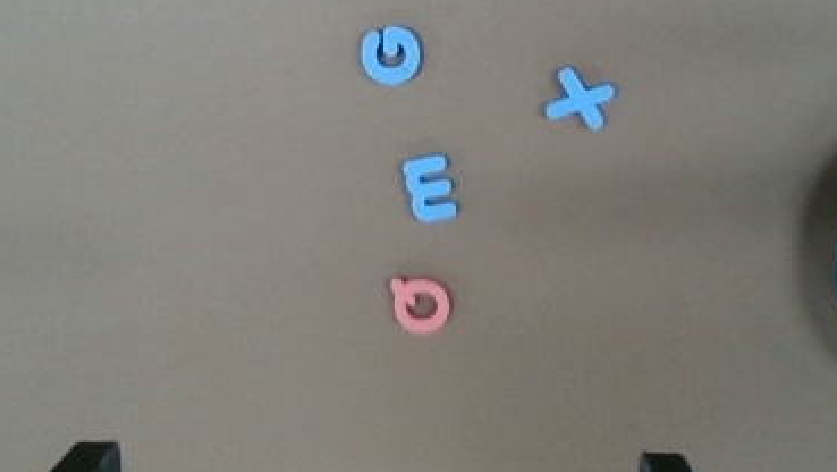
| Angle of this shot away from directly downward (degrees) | 18 |
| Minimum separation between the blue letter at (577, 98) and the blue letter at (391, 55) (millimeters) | 72 |
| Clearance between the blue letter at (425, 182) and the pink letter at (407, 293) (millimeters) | 35 |
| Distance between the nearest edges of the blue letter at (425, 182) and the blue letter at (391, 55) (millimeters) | 42 |
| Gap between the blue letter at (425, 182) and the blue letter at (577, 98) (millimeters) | 60 |
